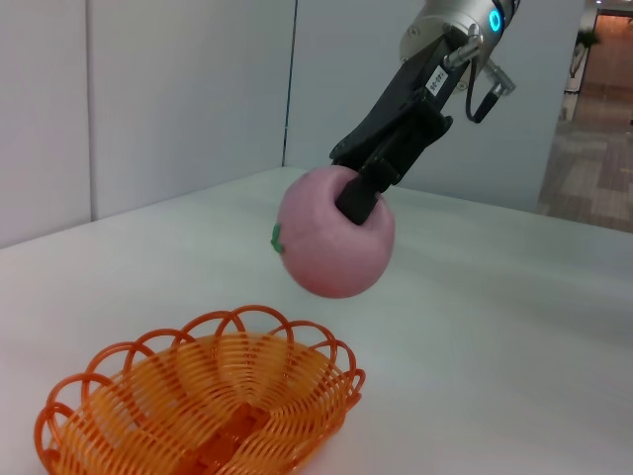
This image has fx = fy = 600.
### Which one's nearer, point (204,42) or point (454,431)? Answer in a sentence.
For point (204,42) versus point (454,431), closer to the camera is point (454,431).

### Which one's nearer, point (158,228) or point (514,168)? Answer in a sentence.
For point (158,228) versus point (514,168), closer to the camera is point (158,228).

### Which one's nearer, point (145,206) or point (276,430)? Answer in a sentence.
For point (145,206) versus point (276,430), closer to the camera is point (276,430).

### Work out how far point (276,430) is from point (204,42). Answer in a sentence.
Measured point to point, point (276,430) and point (204,42) are 0.486m apart.

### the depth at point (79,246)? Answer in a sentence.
The z-distance from the camera to point (79,246) is 0.523m.

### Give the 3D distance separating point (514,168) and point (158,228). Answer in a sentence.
In the real scene, point (514,168) and point (158,228) are separated by 0.448m, point to point.

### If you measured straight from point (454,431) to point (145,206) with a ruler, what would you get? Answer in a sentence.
A straight line from point (454,431) to point (145,206) would be 0.425m long.

